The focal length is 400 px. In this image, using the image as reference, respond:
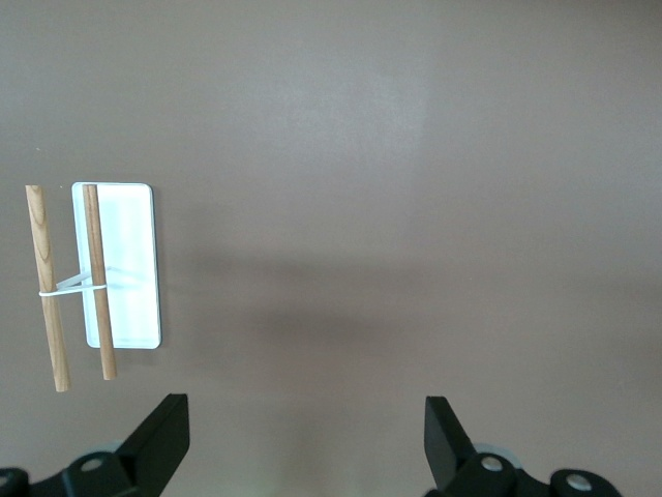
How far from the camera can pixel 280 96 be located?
0.528 m

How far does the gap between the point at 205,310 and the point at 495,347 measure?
0.436m

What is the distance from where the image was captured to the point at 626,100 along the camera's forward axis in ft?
1.747

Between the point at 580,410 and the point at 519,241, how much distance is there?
295 millimetres

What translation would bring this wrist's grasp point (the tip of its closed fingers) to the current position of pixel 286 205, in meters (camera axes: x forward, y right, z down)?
(0.392, -0.056, -0.128)

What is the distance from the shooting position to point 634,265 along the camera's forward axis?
0.577 m

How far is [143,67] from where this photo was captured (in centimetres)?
51.9

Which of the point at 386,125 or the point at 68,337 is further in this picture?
the point at 68,337

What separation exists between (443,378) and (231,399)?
0.326 m

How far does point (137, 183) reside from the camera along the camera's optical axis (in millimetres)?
546

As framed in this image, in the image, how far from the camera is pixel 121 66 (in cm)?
51.9

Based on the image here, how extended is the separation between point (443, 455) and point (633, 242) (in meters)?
0.603

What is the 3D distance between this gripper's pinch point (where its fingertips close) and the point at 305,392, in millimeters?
474

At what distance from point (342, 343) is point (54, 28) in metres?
0.568

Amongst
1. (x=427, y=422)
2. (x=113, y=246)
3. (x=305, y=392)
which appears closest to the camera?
(x=427, y=422)

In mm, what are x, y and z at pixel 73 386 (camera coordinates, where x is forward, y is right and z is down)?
(607, -398, 204)

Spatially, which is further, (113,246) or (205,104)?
(113,246)

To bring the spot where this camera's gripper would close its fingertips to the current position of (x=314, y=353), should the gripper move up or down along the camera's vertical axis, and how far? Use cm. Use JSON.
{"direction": "down", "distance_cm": 8.8}

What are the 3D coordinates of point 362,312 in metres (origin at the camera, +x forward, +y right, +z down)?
(0.588, 0.041, 0.086)

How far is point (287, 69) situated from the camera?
52.2cm

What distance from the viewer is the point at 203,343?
59.5 centimetres

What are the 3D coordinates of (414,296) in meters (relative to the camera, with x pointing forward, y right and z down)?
(0.584, 0.116, 0.063)

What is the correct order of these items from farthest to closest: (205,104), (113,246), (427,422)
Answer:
(113,246) > (205,104) > (427,422)

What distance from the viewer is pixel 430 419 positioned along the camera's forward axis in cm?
14.3

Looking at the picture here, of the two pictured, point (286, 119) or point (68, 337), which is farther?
point (68, 337)

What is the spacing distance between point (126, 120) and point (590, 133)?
62.6cm

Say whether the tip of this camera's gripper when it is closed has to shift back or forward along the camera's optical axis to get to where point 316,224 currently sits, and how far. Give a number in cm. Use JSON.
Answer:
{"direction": "forward", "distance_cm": 39.7}
